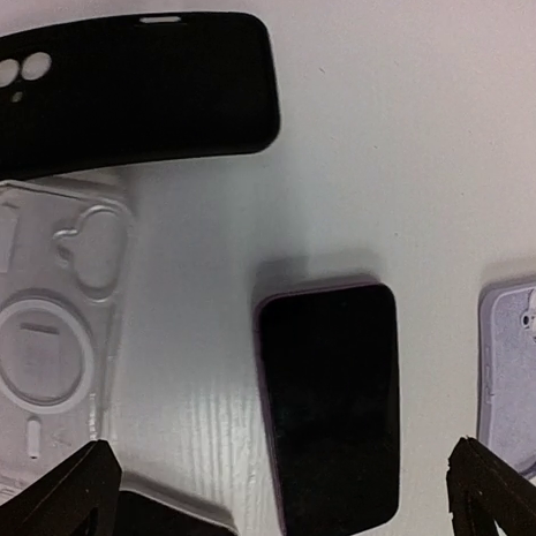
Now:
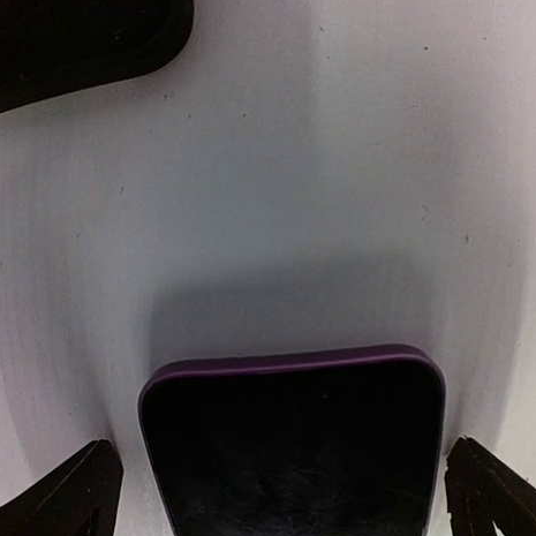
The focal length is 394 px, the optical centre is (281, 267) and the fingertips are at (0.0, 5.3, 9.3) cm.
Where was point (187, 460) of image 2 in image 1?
[279, 347]
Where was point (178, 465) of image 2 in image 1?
[274, 351]
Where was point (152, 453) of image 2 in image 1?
[260, 346]
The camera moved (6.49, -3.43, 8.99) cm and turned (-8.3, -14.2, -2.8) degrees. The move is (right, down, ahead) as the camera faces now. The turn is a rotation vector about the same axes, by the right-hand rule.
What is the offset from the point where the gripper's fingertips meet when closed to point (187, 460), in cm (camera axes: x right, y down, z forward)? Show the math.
In image 1: (279, 347)
Lens distortion: noticeable, but triangulation still works here
With the camera's turn undone = (279, 347) rotated by (8.3, 14.2, 2.8) degrees = (375, 292)
Shift in x = 375 − 187 = 188 px
Pixels from centre = 375 − 281 = 94 px
Depth = (focal length × move right − pixels from centre × move ahead) ÷ shift = (394 × 6.49 − 94 × 8.99) ÷ 188 = (2557.06 − 845.06) ÷ 188 = 1712 ÷ 188 = 9.1 cm
Right of the camera ≈ -2.4 cm
Down from the camera ≈ 5.0 cm
From the fingertips = (right, down, depth) − fingertips = (-2.4, 5.0, 9.1) − (0.0, 5.3, 9.3) = (-2.4, -0.3, -0.2) cm
Between the fingers? maybe
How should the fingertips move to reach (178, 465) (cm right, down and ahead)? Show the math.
In image 1: (274, 351)
Lens distortion: noticeable, but triangulation still works here
With the camera's turn undone = (274, 351) rotated by (8.3, 14.2, 2.8) degrees = (370, 296)
Shift in x = 370 − 178 = 192 px
Pixels from centre = 370 − 281 = 89 px
Depth = (focal length × move right − pixels from centre × move ahead) ÷ shift = (394 × 6.49 − 89 × 8.99) ÷ 192 = (2557.06 − 800.11) ÷ 192 = 1756.95 ÷ 192 = 9.2 cm
Right of the camera ≈ -2.7 cm
Down from the camera ≈ 5.2 cm
From the fingertips = (right, down, depth) − fingertips = (-2.7, 5.2, 9.2) − (0.0, 5.3, 9.3) = (-2.7, -0.1, -0.1) cm
Between the fingers? maybe
